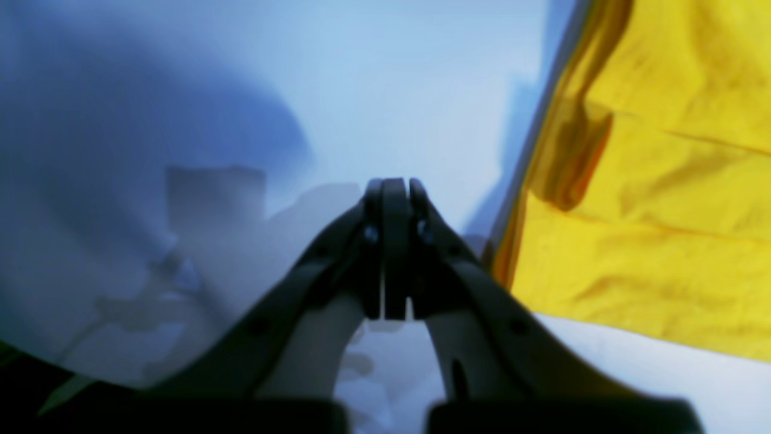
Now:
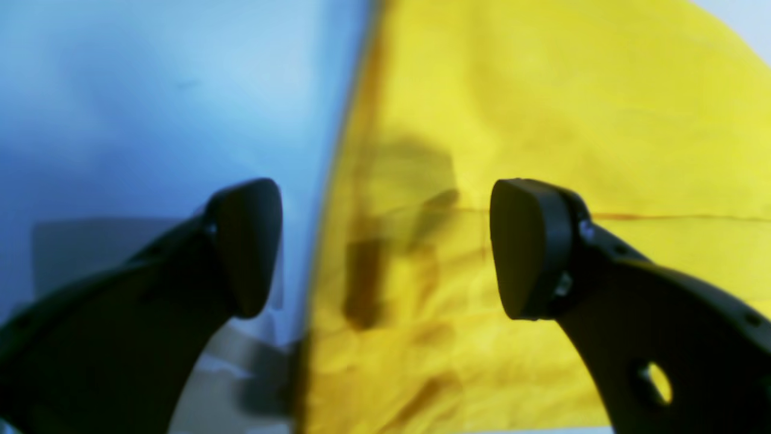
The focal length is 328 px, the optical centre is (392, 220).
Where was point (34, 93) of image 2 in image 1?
out of view
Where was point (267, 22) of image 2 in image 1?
out of view
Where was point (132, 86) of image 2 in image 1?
out of view
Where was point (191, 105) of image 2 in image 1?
out of view
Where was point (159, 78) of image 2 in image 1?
out of view
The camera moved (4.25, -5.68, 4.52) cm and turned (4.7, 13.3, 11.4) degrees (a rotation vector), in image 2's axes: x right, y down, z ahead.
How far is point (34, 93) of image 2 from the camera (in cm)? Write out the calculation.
In image 1: out of view, so can't triangulate
Estimated depth ≈ 9.4 cm
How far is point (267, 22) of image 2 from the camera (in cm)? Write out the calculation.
In image 1: out of view, so can't triangulate
Estimated depth ≈ 10.4 cm
